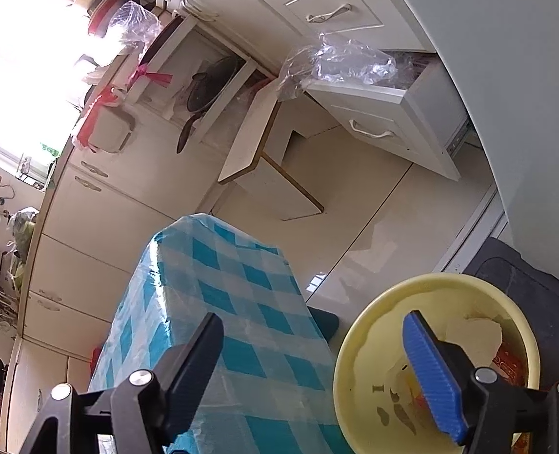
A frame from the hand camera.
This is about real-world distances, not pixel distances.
I'd like to know the distance between the point at (227, 430) and the point at (520, 318).
Answer: Around 0.259 metres.
Give an estimate of the distance between the point at (110, 24) and the point at (412, 305).
Answer: Around 1.061 metres.
The point at (110, 24) closer than the point at (412, 305)?
Answer: No.
How far away does the point at (520, 318) sit from the point where this was shot?
Answer: Around 0.183 metres.
How far back from the lens is the point at (227, 430)?
Answer: Around 0.192 metres.
the depth at the point at (202, 292)?
Answer: Around 0.377 metres.
Depth of the point at (352, 402) from the viewer?
Answer: Around 0.288 metres.
Find the real distance, not the image one, between the point at (202, 292) and the point at (307, 53).
Answer: Around 0.470 metres.
